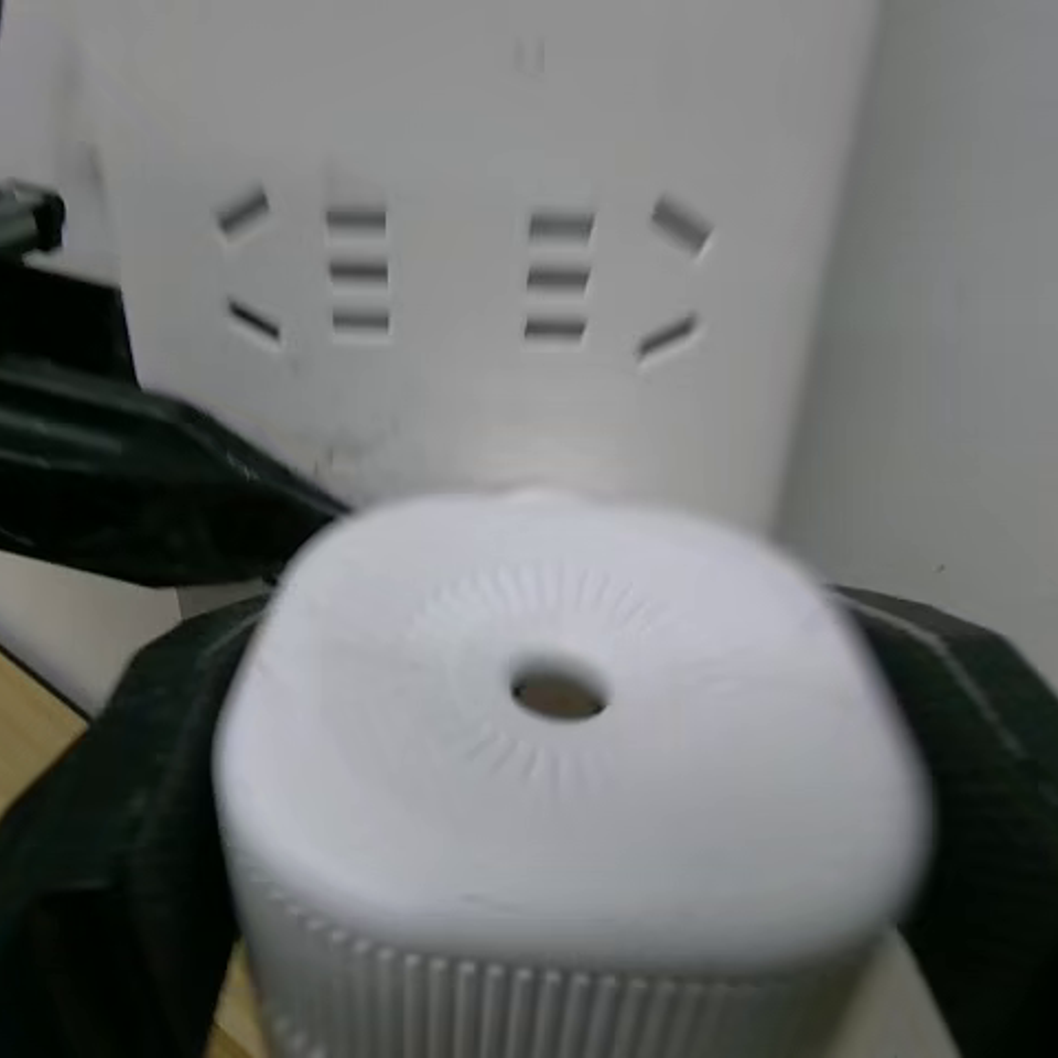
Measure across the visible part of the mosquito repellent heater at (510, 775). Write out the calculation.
Physical size ≈ 5.6 cm
Endpoints: (214, 775), (924, 775)
Size in pixels = 924 - 214 = 710 px
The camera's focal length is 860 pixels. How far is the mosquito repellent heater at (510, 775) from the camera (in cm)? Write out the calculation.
Depth = focal length · physical size / size in pixels = 860 · 5.6 / 710 = 6.8 cm
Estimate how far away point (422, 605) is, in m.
0.080
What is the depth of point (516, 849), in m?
0.060
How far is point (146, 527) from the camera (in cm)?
10.6
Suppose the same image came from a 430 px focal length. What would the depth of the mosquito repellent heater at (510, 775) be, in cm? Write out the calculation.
Depth = focal length · physical size / size in pixels = 430 · 5.6 / 710 = 3.4 cm
